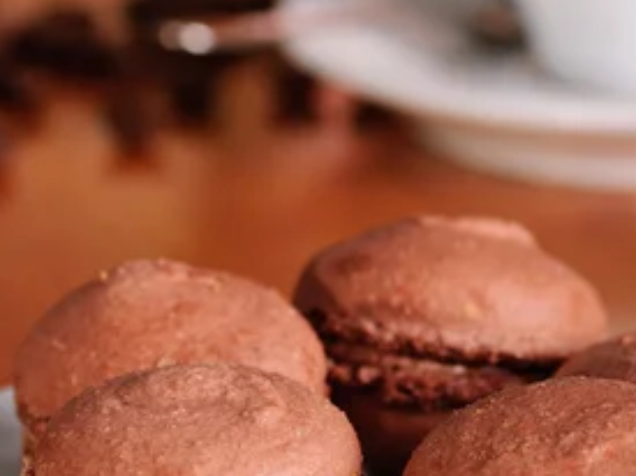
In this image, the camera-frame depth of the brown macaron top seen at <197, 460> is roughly 48 centimeters.
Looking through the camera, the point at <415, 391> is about 54 centimeters away.
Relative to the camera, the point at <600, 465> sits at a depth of 48 centimeters.
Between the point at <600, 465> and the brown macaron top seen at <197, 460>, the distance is 5 centimeters.
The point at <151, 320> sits 53 centimeters from the camera.
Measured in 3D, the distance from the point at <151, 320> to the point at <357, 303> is 4 centimeters.
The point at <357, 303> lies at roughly 55 centimeters from the camera.
